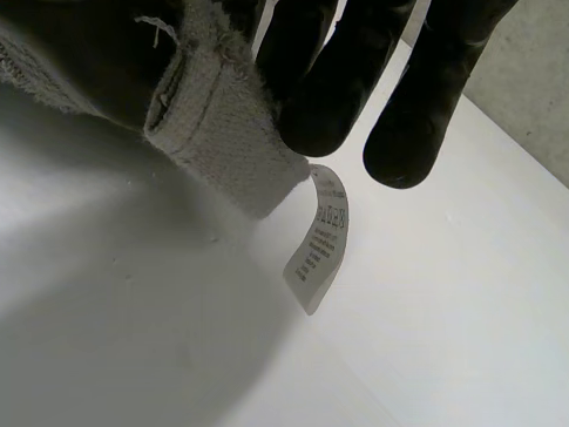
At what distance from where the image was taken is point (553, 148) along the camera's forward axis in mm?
612

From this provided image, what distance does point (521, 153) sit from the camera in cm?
60.2

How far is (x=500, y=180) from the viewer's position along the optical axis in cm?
48.1

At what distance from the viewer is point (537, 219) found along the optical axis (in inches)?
18.29

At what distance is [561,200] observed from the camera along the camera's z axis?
56.0 cm

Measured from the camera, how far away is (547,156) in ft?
2.028

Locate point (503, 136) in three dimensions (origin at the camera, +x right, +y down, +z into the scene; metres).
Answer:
(0.281, -0.100, 0.607)

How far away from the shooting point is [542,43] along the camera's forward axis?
1.895 ft

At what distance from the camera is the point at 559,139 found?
60.6 cm

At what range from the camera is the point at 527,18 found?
57.5 cm
